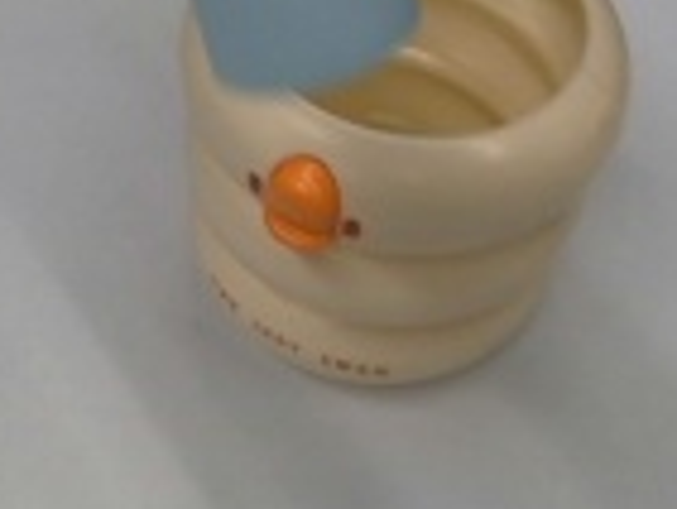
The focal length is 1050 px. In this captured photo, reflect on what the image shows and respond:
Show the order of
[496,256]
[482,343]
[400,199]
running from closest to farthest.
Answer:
[400,199] → [496,256] → [482,343]

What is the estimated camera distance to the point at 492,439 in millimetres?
286

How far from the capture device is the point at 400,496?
0.902ft

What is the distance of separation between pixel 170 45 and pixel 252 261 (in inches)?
5.03

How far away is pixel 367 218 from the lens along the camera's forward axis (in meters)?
0.21

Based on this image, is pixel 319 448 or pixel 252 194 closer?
pixel 252 194

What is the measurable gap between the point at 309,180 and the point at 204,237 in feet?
0.24

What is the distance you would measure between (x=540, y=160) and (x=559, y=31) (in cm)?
4.7

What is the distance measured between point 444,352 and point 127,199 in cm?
11.0

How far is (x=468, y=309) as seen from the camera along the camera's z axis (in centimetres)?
25.4

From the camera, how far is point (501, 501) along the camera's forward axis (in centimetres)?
27.7

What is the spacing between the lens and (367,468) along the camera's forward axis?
27.8 centimetres

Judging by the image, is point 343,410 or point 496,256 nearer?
point 496,256

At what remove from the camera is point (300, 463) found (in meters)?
0.28

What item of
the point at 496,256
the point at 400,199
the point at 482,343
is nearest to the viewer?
the point at 400,199

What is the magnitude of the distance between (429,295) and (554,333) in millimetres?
74

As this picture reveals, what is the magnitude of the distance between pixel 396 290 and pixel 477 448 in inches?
2.58

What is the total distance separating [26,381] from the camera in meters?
0.28

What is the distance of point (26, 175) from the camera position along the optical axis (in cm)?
31.8

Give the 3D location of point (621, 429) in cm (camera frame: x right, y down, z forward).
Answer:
(7.7, 4.7, 29.1)

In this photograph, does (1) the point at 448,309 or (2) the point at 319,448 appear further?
(2) the point at 319,448

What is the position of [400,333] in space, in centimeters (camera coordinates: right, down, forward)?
(1.5, 1.9, 26.0)

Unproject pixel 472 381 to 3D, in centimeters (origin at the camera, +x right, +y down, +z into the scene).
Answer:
(3.7, 3.5, 29.4)
